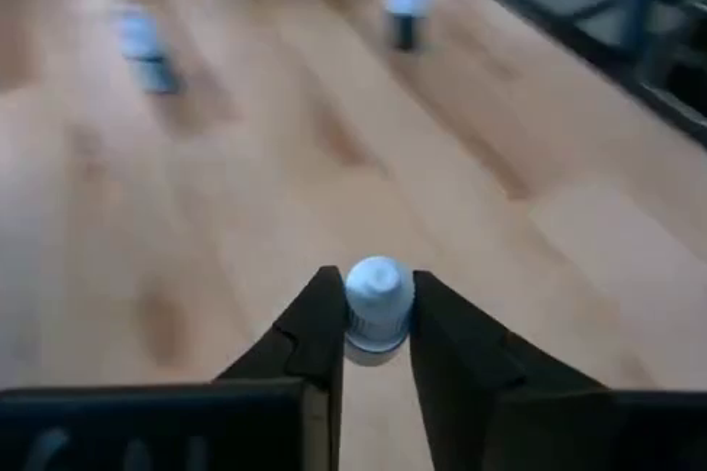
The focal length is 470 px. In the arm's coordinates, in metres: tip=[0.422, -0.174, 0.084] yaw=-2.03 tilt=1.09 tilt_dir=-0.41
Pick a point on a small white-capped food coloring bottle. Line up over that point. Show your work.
Small white-capped food coloring bottle: at (378, 309)
Going straight down, the gripper lands at: (395, 404)
Gap right in the image ≈ -0.002 m
Gap up in the image ≈ -0.012 m, after correcting for the viewing angle (in raw pixels, the point is above the landing spot)
Image right, in the arm's axes = (cos(yaw), sin(yaw)) = (cos(-2.03), sin(-2.03)) = (-0.443, -0.896)
Image up, in the arm's axes = (-sin(yaw), cos(yaw)) = (0.896, -0.443)
Move = gap right × image right + gap up × image up = -0.002 × (-0.443, -0.896) + (-0.012) × (0.896, -0.443) = (-0.010, 0.007) m
New position = tip + move = (0.422, -0.174) + (-0.010, 0.007) = (0.412, -0.167) m
Distance to move = √((-0.010)² + 0.007²) = 0.012 m
Already lined up (within 0.02 m)? 0.012 < 0.02, so yes
